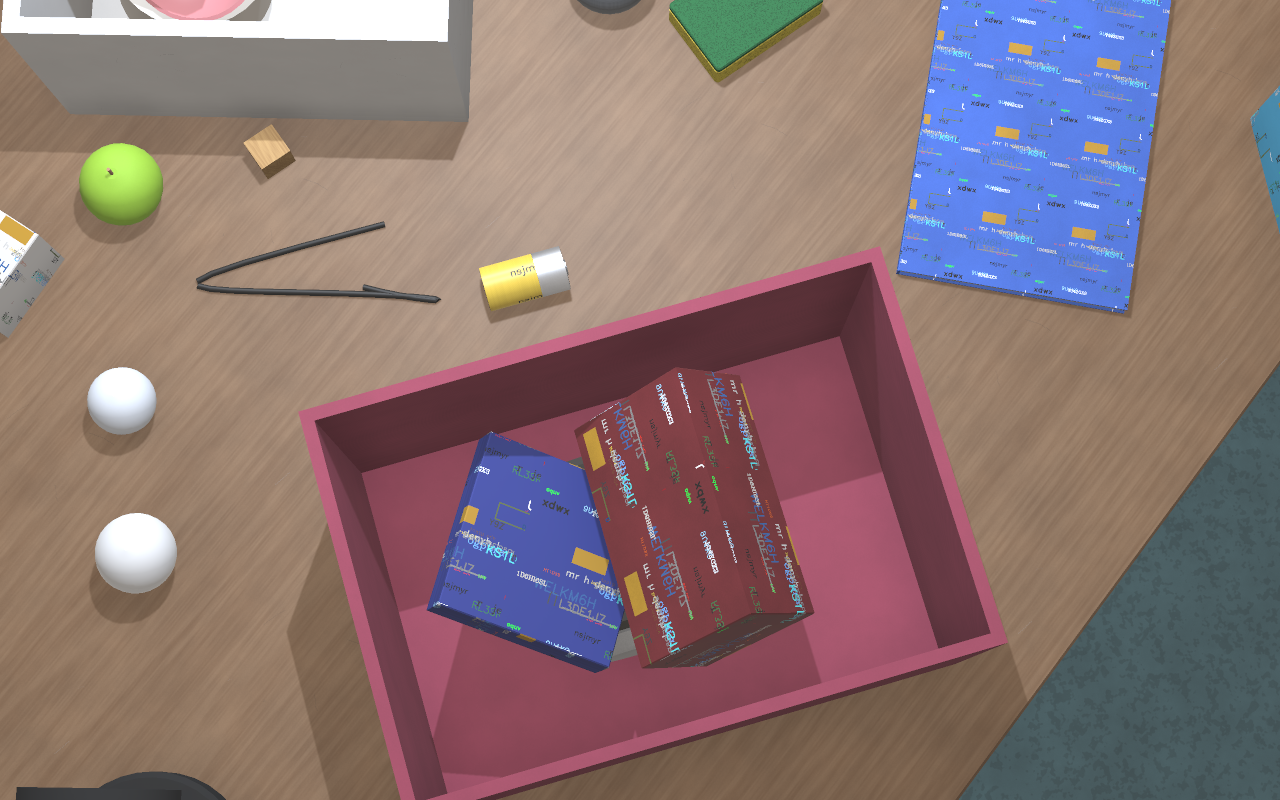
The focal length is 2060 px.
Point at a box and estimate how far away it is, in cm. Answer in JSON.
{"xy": [530, 557], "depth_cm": 135.4}
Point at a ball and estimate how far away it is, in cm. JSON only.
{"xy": [135, 553], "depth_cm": 143.5}
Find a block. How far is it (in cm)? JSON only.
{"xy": [269, 151], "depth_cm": 152.1}
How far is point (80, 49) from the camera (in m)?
1.415
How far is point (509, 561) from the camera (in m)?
1.347
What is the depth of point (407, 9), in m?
1.565
